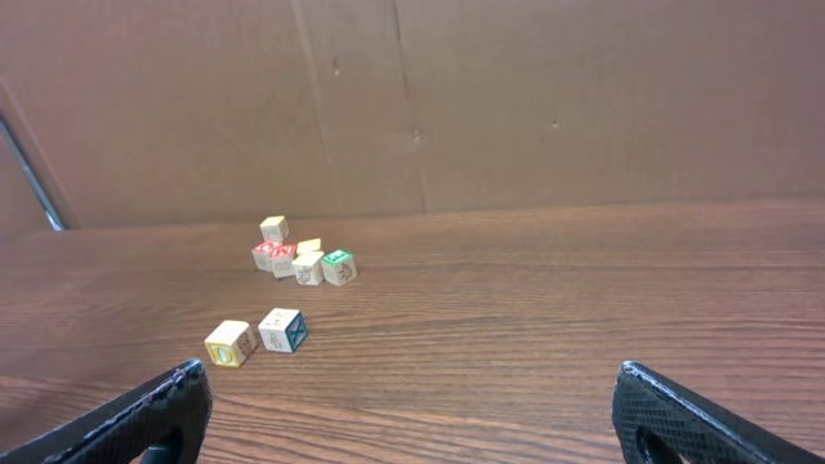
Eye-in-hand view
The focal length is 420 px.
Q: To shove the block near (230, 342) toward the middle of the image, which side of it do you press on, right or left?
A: Left
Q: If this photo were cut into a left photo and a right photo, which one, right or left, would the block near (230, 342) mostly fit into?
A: Left
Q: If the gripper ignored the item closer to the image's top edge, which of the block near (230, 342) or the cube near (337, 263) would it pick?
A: The block
